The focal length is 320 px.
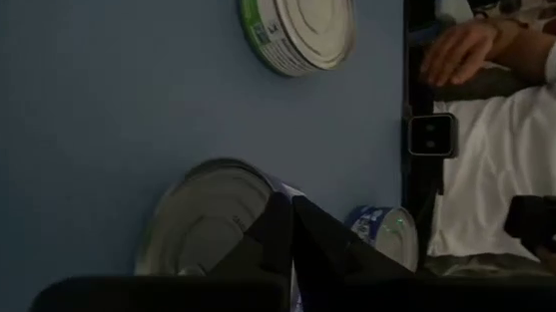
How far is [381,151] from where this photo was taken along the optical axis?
336 mm

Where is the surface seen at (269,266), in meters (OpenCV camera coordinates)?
(-0.002, 0.021, 0.061)

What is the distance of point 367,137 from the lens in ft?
1.034

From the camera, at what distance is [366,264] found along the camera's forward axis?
0.206 ft

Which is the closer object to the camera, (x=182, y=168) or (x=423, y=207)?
(x=182, y=168)

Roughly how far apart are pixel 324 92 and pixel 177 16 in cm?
13.5

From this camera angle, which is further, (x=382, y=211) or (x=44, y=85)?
(x=382, y=211)

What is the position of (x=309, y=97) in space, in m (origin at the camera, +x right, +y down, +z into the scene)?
(0.024, -0.045, 0.251)

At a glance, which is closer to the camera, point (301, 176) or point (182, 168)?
point (182, 168)

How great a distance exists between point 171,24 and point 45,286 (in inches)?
5.27

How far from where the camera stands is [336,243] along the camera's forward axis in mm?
72

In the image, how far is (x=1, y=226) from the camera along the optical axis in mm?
116

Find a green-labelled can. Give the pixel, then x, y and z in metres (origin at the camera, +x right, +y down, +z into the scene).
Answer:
[296,18], at (0.011, -0.082, 0.193)

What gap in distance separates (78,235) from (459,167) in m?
0.605

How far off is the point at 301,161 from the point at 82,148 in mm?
148

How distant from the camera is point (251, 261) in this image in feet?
0.205

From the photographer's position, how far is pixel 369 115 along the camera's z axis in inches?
12.50

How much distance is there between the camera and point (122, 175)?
14.8 cm
